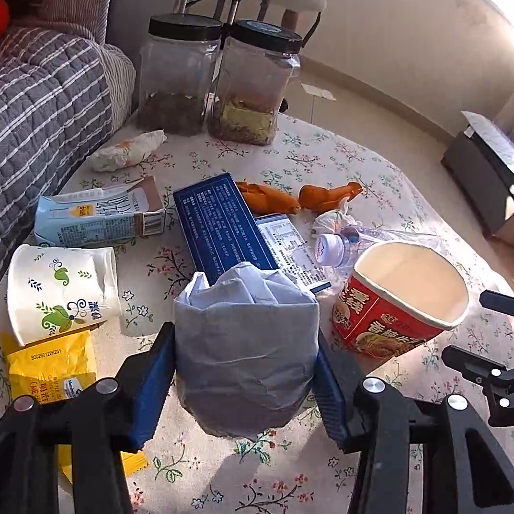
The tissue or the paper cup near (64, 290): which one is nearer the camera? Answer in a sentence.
The nearer to the camera, of the tissue and the paper cup near (64, 290), is the paper cup.
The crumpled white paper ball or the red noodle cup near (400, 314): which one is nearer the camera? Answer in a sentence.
The nearer to the camera, of the crumpled white paper ball and the red noodle cup near (400, 314), is the crumpled white paper ball.
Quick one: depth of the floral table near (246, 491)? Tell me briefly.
The floral table appears at a camera distance of 16.6cm.
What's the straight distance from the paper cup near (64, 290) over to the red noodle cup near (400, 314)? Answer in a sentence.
A straight line from the paper cup near (64, 290) to the red noodle cup near (400, 314) would be 23.6cm long.
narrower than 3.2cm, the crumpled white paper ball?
Nope.
